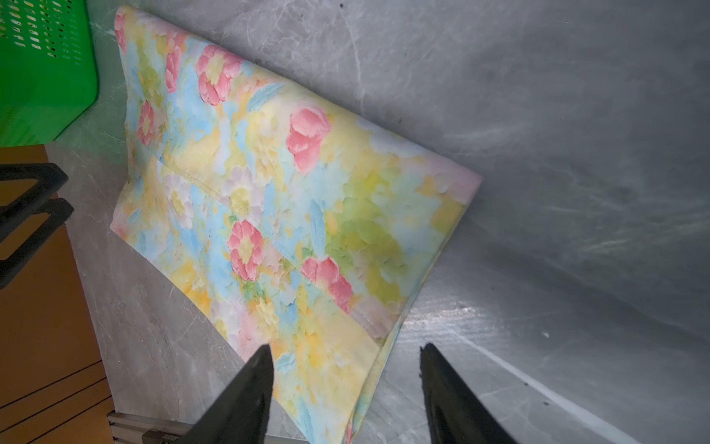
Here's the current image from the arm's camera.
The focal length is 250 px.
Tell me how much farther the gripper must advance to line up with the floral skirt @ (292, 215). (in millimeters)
The gripper's remaining advance to be level with the floral skirt @ (292, 215) is 76 mm.

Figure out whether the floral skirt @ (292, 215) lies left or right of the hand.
Relative to my fingers, the floral skirt @ (292, 215) is on my left.

